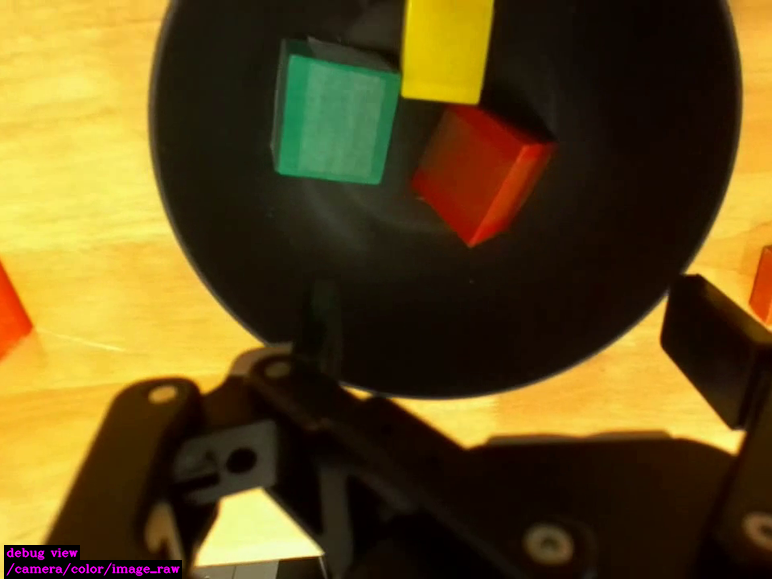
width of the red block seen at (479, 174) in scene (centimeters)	4
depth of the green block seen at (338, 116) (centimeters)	19
